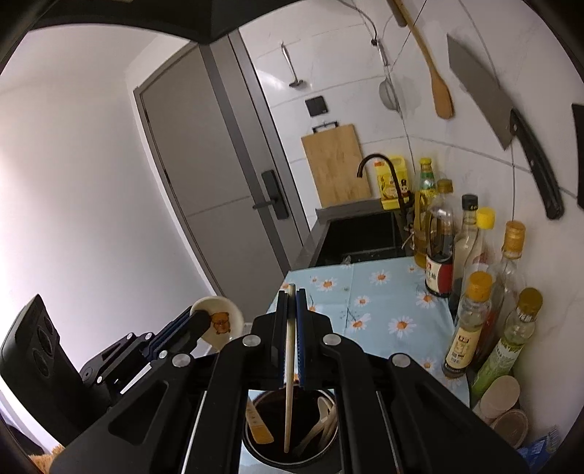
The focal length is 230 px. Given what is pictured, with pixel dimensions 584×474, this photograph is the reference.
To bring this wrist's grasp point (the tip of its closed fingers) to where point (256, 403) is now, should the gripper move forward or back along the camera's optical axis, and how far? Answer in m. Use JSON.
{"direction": "forward", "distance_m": 0.069}

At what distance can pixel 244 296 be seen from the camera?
167.5cm

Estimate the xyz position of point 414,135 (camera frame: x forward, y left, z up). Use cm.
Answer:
(70.2, -48.6, 41.3)

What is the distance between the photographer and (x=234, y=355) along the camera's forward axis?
2.71 inches

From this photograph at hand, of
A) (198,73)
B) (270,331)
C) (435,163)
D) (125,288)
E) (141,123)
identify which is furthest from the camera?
(141,123)

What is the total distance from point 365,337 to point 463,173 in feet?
1.340

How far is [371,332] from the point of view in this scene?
1.370 feet

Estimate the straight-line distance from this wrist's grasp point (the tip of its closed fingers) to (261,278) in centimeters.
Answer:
142.7

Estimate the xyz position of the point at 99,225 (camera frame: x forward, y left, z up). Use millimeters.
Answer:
(961, 1111, 99)

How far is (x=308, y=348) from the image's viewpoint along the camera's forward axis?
7.8 cm

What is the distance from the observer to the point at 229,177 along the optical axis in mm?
1232

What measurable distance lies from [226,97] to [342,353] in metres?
1.281

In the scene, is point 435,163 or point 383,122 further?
point 383,122

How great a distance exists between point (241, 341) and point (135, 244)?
4.842 ft

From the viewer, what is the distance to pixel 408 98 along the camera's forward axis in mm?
584

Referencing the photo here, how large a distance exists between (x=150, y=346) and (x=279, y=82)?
44.28 inches

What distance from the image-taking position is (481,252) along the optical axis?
9.78 inches

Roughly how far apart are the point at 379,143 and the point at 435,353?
884 mm

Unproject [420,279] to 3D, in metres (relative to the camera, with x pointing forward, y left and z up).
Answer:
(0.497, -0.334, -0.096)

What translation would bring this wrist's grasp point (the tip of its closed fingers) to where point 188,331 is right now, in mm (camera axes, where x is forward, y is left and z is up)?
(10, 72, -27)

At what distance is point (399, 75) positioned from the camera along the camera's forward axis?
0.559 m

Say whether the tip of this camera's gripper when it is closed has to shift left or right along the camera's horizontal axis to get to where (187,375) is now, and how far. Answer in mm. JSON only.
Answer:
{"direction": "left", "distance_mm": 35}

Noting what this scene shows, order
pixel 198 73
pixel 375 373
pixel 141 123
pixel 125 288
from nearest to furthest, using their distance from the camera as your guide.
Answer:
pixel 375 373 → pixel 198 73 → pixel 125 288 → pixel 141 123

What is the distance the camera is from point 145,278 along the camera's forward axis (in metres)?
1.231

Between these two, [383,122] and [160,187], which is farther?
[160,187]

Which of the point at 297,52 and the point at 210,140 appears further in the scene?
the point at 210,140

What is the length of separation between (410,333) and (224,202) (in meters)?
1.223
